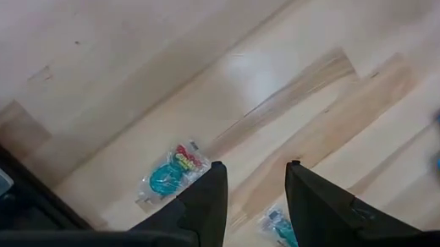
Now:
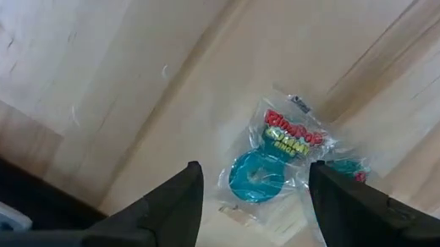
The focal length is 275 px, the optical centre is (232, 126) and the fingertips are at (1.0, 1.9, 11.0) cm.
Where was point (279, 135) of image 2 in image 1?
[181, 158]
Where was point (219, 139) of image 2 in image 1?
[150, 155]
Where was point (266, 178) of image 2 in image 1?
[170, 180]
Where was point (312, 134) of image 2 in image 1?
[197, 161]
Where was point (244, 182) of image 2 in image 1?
[158, 181]
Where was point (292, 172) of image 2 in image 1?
[184, 178]
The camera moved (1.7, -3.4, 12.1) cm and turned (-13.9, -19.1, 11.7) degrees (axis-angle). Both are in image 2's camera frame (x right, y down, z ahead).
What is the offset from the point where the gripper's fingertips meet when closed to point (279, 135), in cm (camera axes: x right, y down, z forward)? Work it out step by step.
Same point in image 1: (181, 158)
Lens distortion: small
Corrected for the turn = (181, 158) rotated by (13.9, 19.1, -11.7) degrees = (274, 91)
Disparity in y = 91 - 135 = -44 px
Pixels from centre = 91 - 126 = -35 px
Depth = (focal length * move down - pixels from centre * move ahead) / disparity = (275 * (-3.4) - (-35) * 12.1) / (-44) = (-935 - (-423.5)) / (-44) = -511.5 / (-44) = 11.6 cm
Right of the camera = (x - centre x) * depth / focal length = (279 - 232) * 11.6 / 275 = 2.0 cm
Down from the camera = (y - centre y) * depth / focal length = (135 - 126) * 11.6 / 275 = 0.4 cm
Offset = (right, down, depth) - fingertips = (2.0, 0.4, 11.6) - (1.0, 1.9, 11.0) = (1.0, -1.5, 0.6) cm
Between the fingers? maybe
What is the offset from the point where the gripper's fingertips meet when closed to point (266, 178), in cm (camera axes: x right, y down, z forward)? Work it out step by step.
Same point in image 1: (170, 180)
Lens distortion: small
Corrected for the turn = (170, 180) rotated by (13.9, 19.1, -11.7) degrees = (268, 114)
Disparity in y = 114 - 178 = -64 px
Pixels from centre = 114 - 126 = -12 px
Depth = (focal length * move down - pixels from centre * move ahead) / disparity = (275 * (-3.4) - (-12) * 12.1) / (-64) = (-935 - (-145.2)) / (-64) = -789.8 / (-64) = 12.3 cm
Right of the camera = (x - centre x) * depth / focal length = (266 - 232) * 12.3 / 275 = 1.5 cm
Down from the camera = (y - centre y) * depth / focal length = (178 - 126) * 12.3 / 275 = 2.3 cm
Offset = (right, down, depth) - fingertips = (1.5, 2.3, 12.3) - (1.0, 1.9, 11.0) = (0.5, 0.4, 1.3) cm
Between the fingers? maybe
